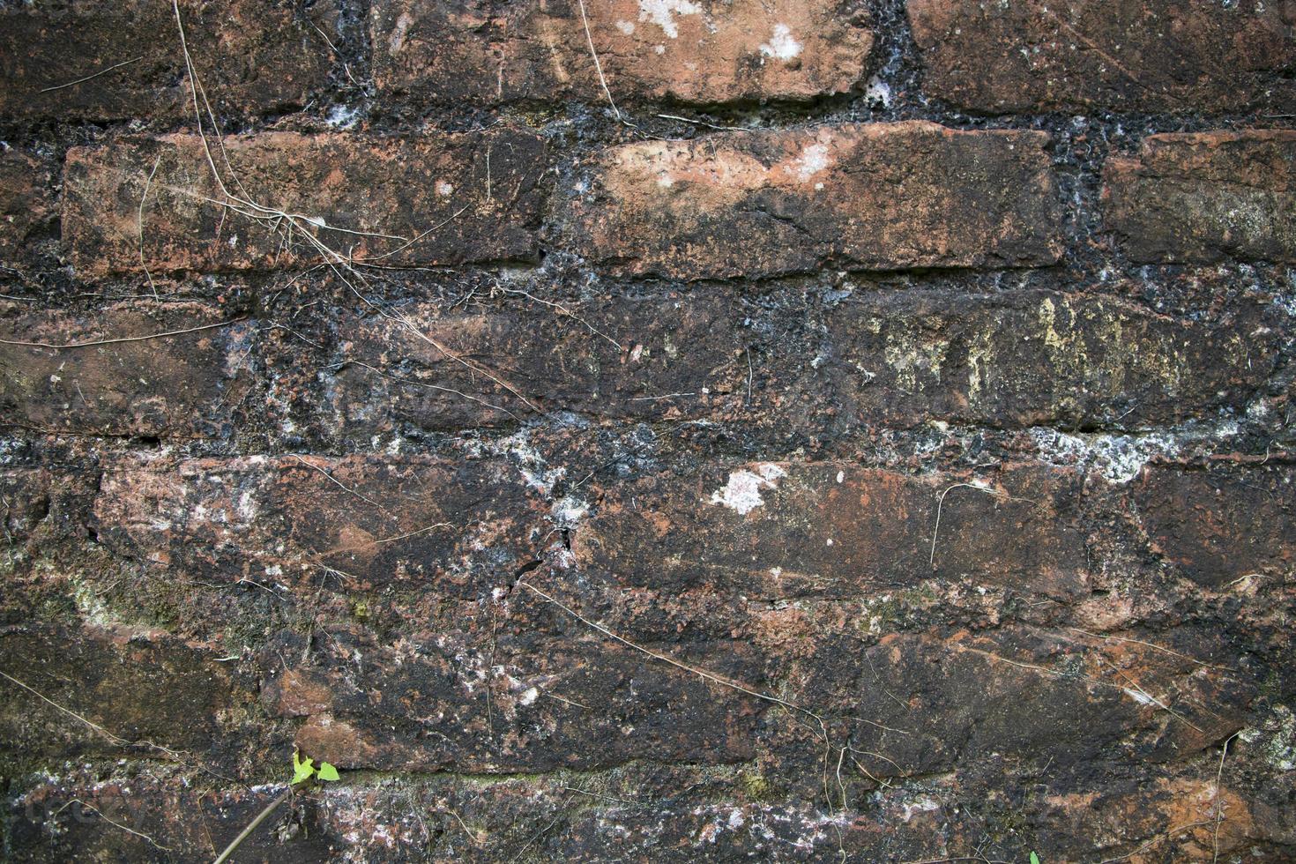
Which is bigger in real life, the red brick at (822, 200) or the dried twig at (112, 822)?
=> The red brick.
